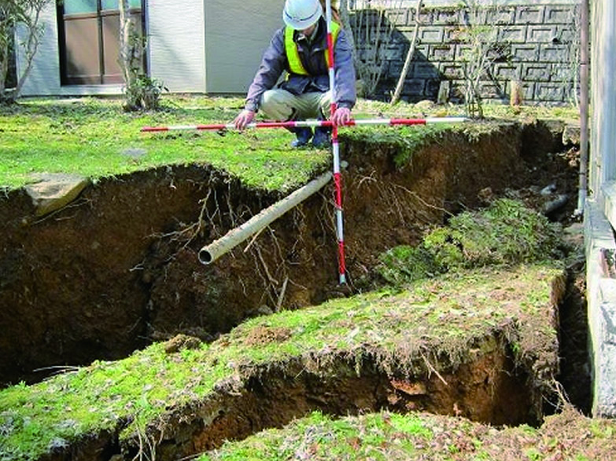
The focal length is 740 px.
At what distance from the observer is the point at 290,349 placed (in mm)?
3988

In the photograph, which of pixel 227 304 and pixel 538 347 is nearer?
pixel 538 347

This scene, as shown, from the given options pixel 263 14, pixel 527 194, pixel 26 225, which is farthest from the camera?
pixel 263 14

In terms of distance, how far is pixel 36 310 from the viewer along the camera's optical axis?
479 centimetres

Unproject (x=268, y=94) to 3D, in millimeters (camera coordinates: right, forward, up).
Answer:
(-326, 6160, 1127)

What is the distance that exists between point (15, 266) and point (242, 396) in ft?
6.16

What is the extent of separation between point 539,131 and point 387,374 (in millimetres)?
5728

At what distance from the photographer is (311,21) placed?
5.70 metres

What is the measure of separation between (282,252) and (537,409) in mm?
2054

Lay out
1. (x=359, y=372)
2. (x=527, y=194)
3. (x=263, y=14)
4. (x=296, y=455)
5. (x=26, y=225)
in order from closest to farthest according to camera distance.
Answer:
1. (x=296, y=455)
2. (x=359, y=372)
3. (x=26, y=225)
4. (x=527, y=194)
5. (x=263, y=14)

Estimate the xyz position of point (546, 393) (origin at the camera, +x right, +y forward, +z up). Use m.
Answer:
(1.31, 4.07, -0.90)

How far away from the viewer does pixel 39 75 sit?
1259 cm

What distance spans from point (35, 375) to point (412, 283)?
8.78 feet

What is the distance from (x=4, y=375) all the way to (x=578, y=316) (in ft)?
12.5

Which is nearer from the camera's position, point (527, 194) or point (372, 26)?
point (527, 194)

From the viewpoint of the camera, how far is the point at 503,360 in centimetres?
427

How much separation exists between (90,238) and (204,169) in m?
0.96

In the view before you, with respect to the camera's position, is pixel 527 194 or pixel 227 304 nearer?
pixel 227 304

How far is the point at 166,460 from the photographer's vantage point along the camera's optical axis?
3332 millimetres

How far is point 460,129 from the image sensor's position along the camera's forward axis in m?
7.65

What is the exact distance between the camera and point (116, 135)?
278 inches

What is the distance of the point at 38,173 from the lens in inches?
203

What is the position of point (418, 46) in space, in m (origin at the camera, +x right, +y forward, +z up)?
(1.87, 12.63, 3.13)
